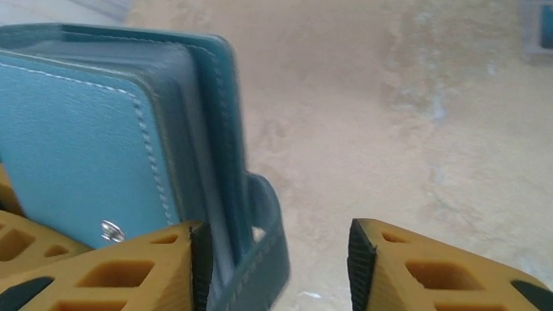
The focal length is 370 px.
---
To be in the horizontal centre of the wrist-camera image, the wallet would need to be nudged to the right.
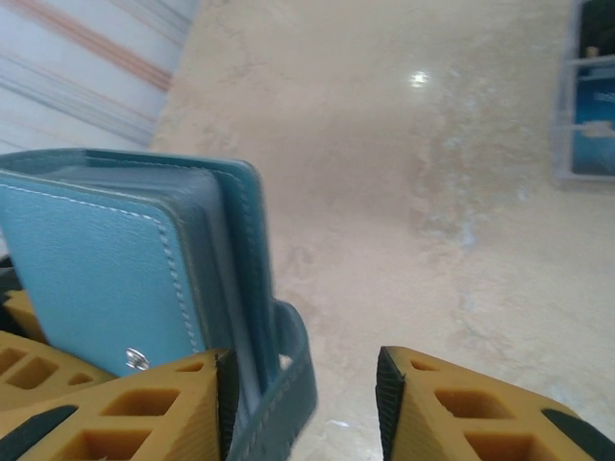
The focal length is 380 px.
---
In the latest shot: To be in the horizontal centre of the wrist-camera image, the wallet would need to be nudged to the right.
